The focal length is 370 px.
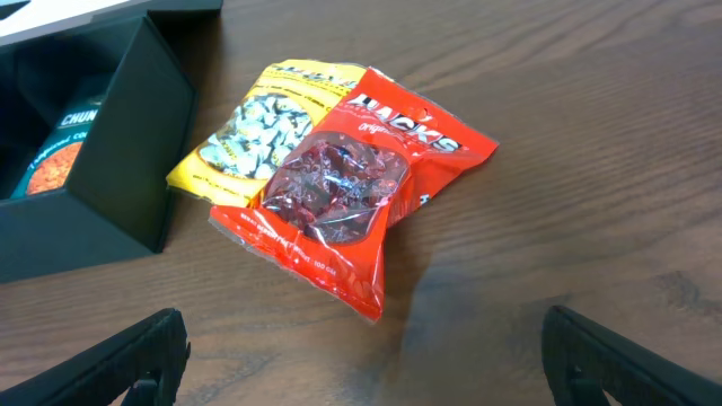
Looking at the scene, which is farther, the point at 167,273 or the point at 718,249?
the point at 167,273

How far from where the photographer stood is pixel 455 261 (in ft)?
0.678

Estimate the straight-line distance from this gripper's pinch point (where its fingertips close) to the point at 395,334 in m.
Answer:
0.104

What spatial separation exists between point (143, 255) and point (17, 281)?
0.103 meters

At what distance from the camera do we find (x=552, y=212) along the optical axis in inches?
8.31

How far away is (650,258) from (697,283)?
0.020 m

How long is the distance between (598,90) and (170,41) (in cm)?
43.7

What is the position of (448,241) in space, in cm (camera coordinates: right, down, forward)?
(5.3, 2.4, 21.4)

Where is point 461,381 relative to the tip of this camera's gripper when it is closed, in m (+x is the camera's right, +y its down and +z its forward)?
(0.050, 0.051, 0.078)

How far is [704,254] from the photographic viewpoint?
0.598 feet

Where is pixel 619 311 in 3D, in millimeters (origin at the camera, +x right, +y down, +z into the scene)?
(127, 53, 175)

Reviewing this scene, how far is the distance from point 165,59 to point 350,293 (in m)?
0.262

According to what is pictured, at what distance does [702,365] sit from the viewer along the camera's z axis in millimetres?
158

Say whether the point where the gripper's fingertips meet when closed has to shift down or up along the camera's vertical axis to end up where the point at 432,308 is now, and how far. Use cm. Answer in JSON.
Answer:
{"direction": "down", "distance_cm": 2.2}

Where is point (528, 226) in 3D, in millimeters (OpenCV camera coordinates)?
(98, 14, 210)

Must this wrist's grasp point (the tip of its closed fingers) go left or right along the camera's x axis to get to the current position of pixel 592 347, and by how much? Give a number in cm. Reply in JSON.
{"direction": "right", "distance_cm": 4.7}

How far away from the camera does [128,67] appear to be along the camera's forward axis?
0.847 feet

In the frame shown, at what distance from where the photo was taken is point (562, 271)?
0.629ft

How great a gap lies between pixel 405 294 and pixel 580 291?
0.089 metres

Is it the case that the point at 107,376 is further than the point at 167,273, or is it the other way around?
the point at 167,273

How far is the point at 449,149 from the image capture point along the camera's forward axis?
23.5 cm

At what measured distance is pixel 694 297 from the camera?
0.173 meters

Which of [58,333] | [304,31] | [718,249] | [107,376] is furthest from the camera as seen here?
[304,31]

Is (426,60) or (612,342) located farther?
(426,60)

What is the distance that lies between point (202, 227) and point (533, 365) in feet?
0.718

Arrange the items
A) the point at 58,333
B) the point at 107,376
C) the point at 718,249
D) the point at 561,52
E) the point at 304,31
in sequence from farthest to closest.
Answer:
1. the point at 304,31
2. the point at 561,52
3. the point at 58,333
4. the point at 718,249
5. the point at 107,376

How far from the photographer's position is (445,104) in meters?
0.277
